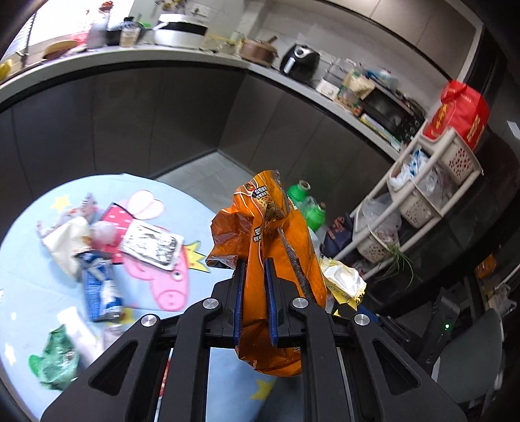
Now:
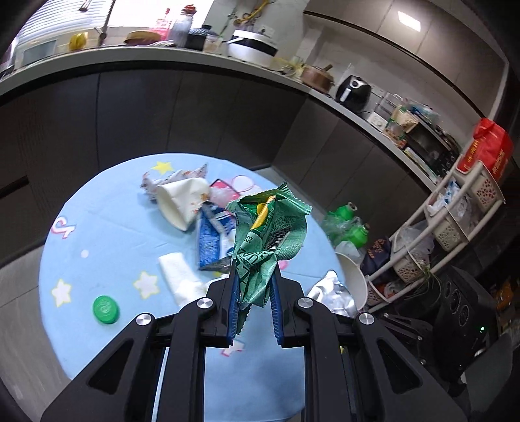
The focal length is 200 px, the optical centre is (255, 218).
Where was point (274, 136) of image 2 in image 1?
[214, 120]
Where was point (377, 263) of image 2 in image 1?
[339, 244]
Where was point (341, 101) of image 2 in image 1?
[286, 72]
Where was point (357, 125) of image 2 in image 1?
[304, 97]
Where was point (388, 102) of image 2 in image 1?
[339, 68]
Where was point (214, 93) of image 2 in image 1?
[134, 89]
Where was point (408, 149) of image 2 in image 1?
[364, 116]
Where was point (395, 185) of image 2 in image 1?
[353, 157]
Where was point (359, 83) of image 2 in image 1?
[305, 52]
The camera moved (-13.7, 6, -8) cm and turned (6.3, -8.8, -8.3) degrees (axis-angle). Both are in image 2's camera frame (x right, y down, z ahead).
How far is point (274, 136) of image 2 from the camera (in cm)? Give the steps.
Match in image 1: (214, 120)
Lens distortion: too large to triangulate
Depth by eye ≈ 142.0 cm
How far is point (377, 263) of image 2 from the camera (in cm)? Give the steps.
Match in image 1: (339, 244)
Lens distortion: too large to triangulate
Depth by eye ≈ 96.1 cm
